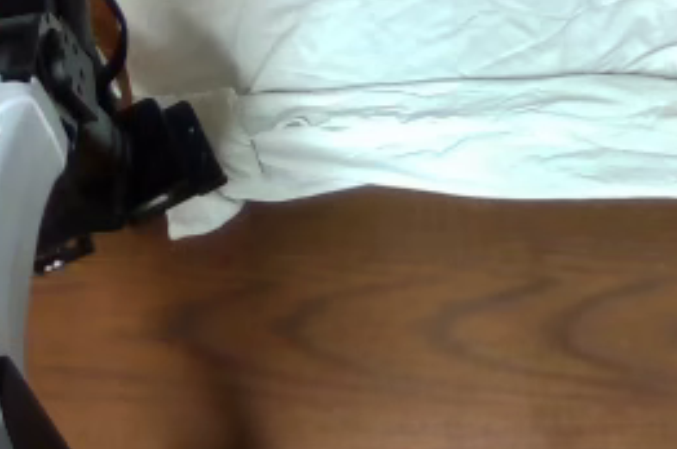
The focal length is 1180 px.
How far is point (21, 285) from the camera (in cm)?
51.6
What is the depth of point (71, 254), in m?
0.781
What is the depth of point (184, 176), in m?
0.751
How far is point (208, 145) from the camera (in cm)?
77.8
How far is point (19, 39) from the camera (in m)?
0.581
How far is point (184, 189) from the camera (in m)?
0.754
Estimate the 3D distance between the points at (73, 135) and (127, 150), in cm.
11.7
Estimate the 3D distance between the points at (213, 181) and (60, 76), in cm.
19.0
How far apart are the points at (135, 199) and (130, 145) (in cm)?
3.8
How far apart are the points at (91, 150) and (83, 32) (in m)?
0.072
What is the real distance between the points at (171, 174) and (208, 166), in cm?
2.9
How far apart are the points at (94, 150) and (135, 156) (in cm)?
6.2
